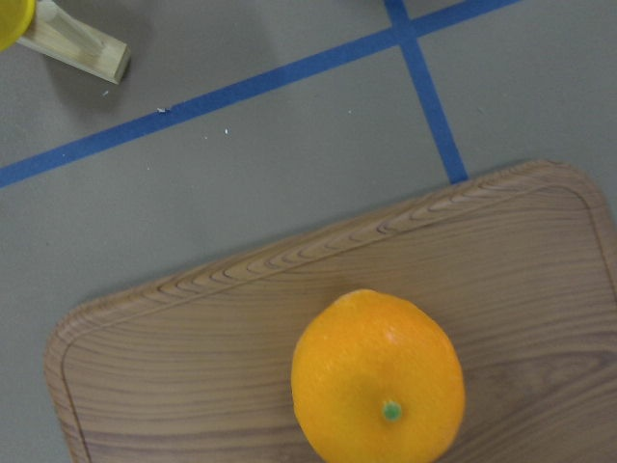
The scene depth at the spot at 67,204 is 9.4 inches.
The straight-line distance between the spot at 95,46 and the spot at 67,204 is 3.3 inches.
The spot at 290,413 sits 8.9 inches from the camera.
